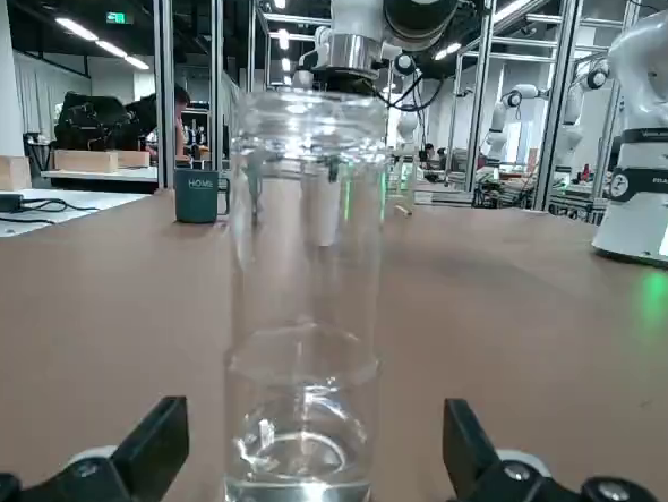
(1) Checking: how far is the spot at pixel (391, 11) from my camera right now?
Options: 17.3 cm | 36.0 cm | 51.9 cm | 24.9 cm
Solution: 51.9 cm
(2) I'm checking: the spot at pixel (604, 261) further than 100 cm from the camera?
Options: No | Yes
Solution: No
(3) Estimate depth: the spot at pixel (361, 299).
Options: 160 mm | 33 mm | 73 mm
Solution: 160 mm
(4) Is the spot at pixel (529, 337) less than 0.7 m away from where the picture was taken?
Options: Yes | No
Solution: Yes
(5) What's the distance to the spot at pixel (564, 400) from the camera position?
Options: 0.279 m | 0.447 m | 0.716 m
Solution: 0.279 m
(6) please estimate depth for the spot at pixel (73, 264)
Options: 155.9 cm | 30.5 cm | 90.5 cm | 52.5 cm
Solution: 52.5 cm
